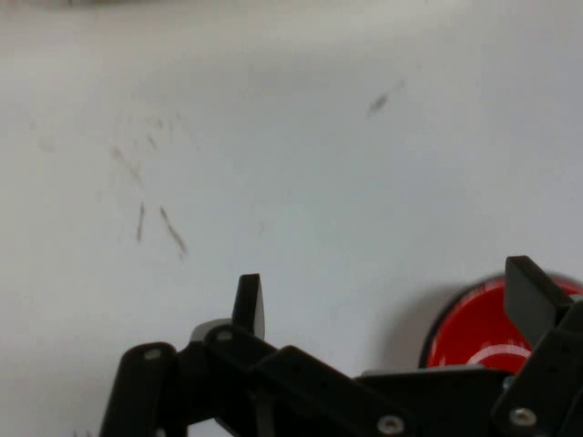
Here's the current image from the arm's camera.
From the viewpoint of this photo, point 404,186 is 0.43 m away.
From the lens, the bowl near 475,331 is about 0.37 m away.
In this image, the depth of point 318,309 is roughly 0.40 m.
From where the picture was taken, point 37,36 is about 0.49 m away.
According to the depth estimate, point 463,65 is 0.48 m from the camera.
